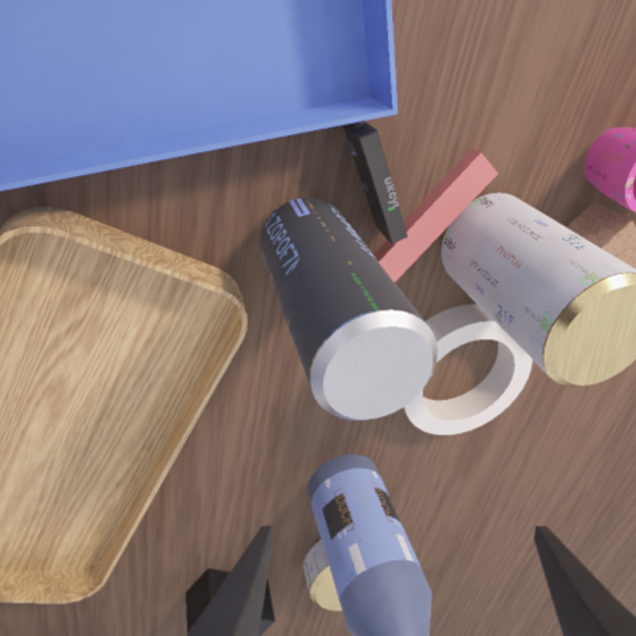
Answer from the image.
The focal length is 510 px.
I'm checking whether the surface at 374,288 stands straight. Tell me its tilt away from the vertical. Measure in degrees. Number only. 0
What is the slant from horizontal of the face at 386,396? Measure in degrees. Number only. 0
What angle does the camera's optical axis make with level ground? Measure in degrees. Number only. 55
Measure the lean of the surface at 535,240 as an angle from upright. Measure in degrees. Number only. 0
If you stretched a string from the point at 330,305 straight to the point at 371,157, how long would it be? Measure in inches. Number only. 4
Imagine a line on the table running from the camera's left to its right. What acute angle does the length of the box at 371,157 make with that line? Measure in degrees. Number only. 69
